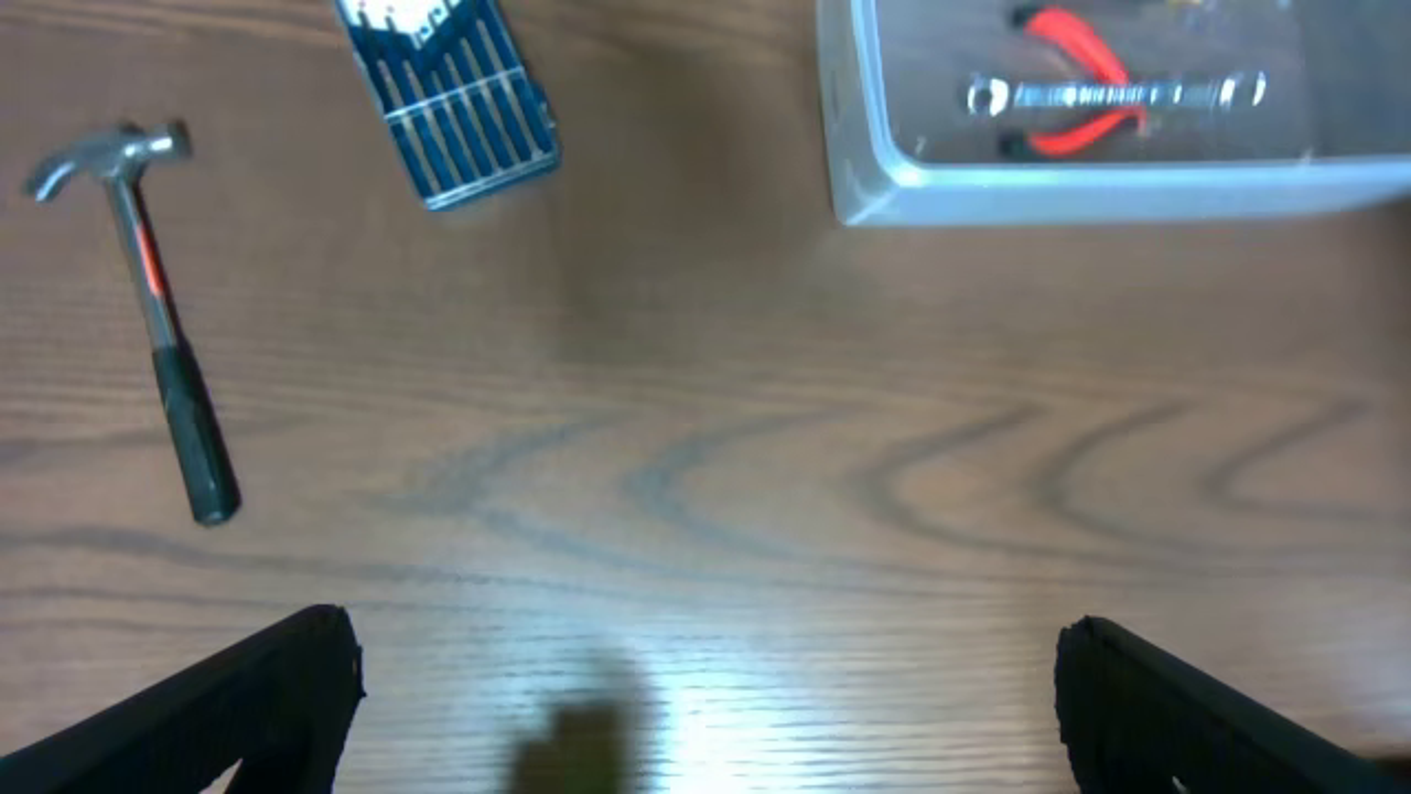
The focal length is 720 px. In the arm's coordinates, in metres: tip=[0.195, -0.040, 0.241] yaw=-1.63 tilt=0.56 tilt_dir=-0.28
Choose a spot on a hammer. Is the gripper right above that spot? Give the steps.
Hammer: pixel (120, 151)
Spot straight below the gripper: (637, 514)
Gap right in the image ≈ -0.236 m
Gap up in the image ≈ 0.163 m
Image right, in the arm's axes = (cos(yaw), sin(yaw)) = (cos(-1.63), sin(-1.63)) = (-0.059, -0.998)
Image up, in the arm's axes = (-sin(yaw), cos(yaw)) = (0.998, -0.059)
Move = gap right × image right + gap up × image up = -0.236 × (-0.059, -0.998) + 0.163 × (0.998, -0.059) = (0.177, 0.226) m
Target = tip + move = (0.195, -0.040) + (0.177, 0.226) = (0.372, 0.186) m
Distance to move = √(0.177² + 0.226²) = 0.287 m
Lined up (within 0.02 m)? 0.287 ≥ 0.02, so no
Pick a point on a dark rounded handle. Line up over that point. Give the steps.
Dark rounded handle: pixel (212, 492)
Spot straight below the gripper: (637, 514)
Gap right in the image ≈ -0.188 m
Gap up in the image ≈ 0.010 m
Image right, in the arm's axes = (cos(yaw), sin(yaw)) = (cos(-1.63), sin(-1.63)) = (-0.059, -0.998)
Image up, in the arm's axes = (-sin(yaw), cos(yaw)) = (0.998, -0.059)
Move = gap right × image right + gap up × image up = -0.188 × (-0.059, -0.998) + 0.010 × (0.998, -0.059) = (0.021, 0.187) m
Target = tip + move = (0.195, -0.040) + (0.021, 0.187) = (0.216, 0.147) m
Distance to move = √(0.021² + 0.187²) = 0.188 m
Lined up before the move (within 0.02 m)? 0.188 ≥ 0.02, so no
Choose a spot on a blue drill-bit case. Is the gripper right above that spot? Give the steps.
Blue drill-bit case: pixel (464, 102)
Spot straight below the gripper: (637, 514)
Gap right in the image ≈ -0.086 m
Gap up in the image ≈ 0.194 m
Image right, in the arm's axes = (cos(yaw), sin(yaw)) = (cos(-1.63), sin(-1.63)) = (-0.059, -0.998)
Image up, in the arm's axes = (-sin(yaw), cos(yaw)) = (0.998, -0.059)
Move = gap right × image right + gap up × image up = -0.086 × (-0.059, -0.998) + 0.194 × (0.998, -0.059) = (0.199, 0.074) m
Target = tip + move = (0.195, -0.040) + (0.199, 0.074) = (0.394, 0.034) m
Distance to move = √(0.199² + 0.074²) = 0.212 m
Lined up (within 0.02 m)? 0.212 ≥ 0.02, so no
